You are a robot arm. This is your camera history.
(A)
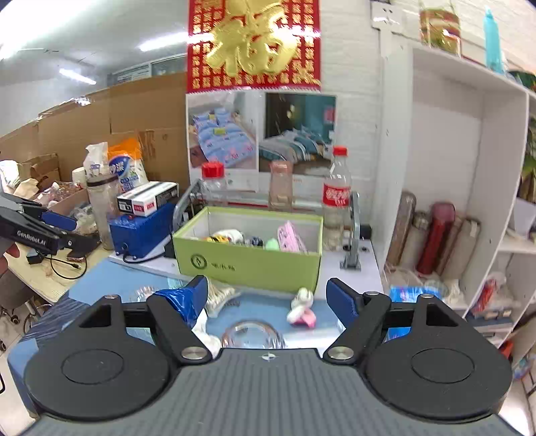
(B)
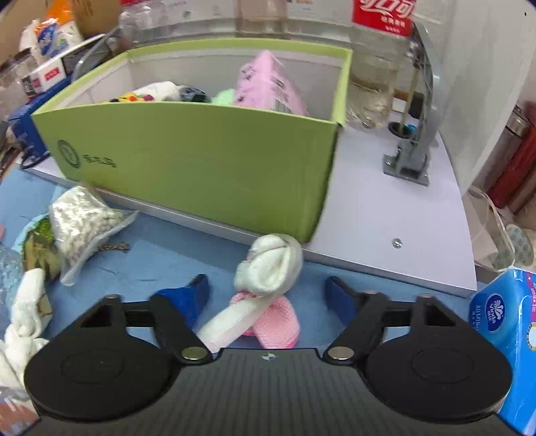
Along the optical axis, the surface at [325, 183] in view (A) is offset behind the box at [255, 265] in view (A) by ninety-five millimetres.
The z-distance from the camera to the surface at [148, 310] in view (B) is seventy-eight millimetres.
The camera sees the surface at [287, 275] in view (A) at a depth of four hundred thirty-two millimetres.
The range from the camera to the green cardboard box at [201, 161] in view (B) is one hundred twenty-nine millimetres.
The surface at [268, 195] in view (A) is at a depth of five hundred ninety-one millimetres.
